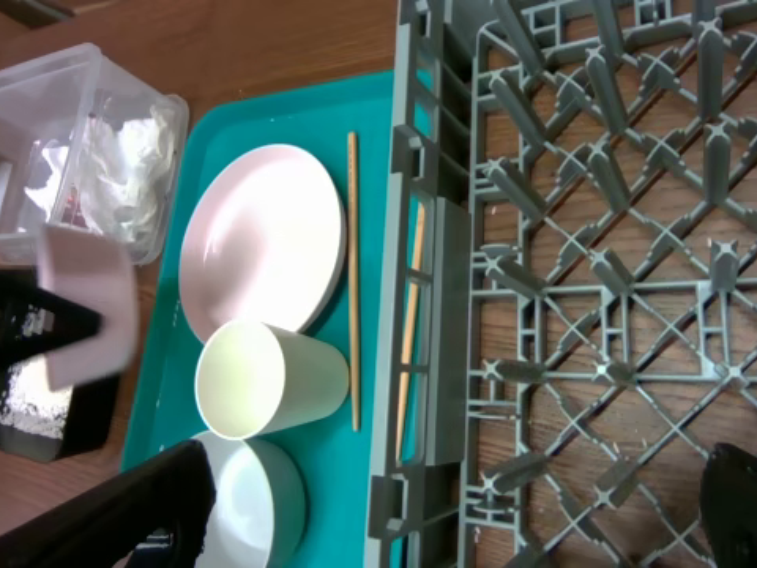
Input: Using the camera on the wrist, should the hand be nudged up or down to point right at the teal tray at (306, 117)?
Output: up
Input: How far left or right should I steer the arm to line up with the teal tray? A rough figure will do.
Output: 0.14 m to the left
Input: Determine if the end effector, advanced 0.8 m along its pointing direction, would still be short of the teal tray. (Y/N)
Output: N
